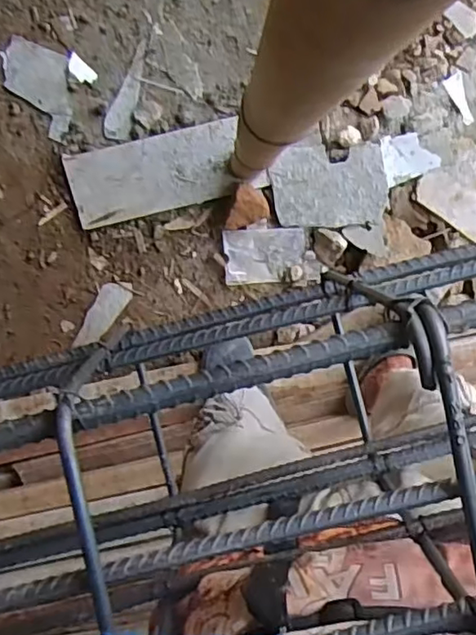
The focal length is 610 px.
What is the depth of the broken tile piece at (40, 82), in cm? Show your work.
Endpoints: (39, 44), (49, 138)
Physical size: about 19.3 cm
Apparent size = sqrt((49 - 39)^2 + (138 - 44)^2) = 95 px
Distance = focal length * physical size / apparent size = 610 * 19.3 / 95 = 123.9 cm
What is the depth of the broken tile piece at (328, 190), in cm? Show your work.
Endpoints: (270, 185), (387, 185)
Physical size: about 24.4 cm
Apparent size = 387 - 270 = 117 px
Distance = focal length * physical size / apparent size = 610 * 24.4 / 117 = 127.2 cm
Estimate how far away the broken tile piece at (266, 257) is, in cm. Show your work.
Endpoints: (224, 268), (321, 265)
Physical size: about 20.9 cm
Apparent size = sqrt((321 - 224)^2 + (268 - 265)^2) = 97 px
Distance = focal length * physical size / apparent size = 610 * 20.9 / 97 = 131.4 cm
